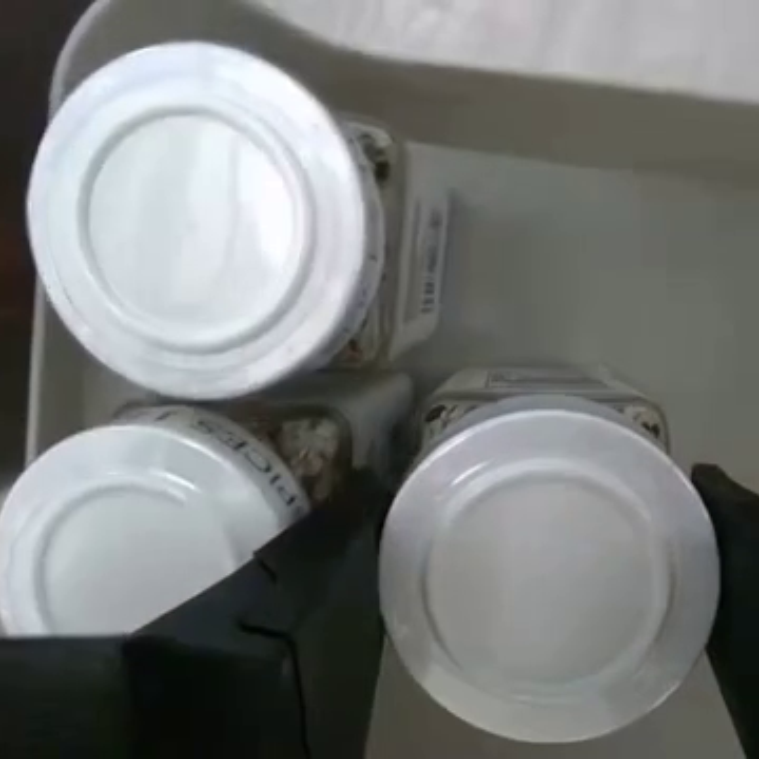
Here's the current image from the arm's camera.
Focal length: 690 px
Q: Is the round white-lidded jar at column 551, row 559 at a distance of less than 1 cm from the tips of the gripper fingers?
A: No.
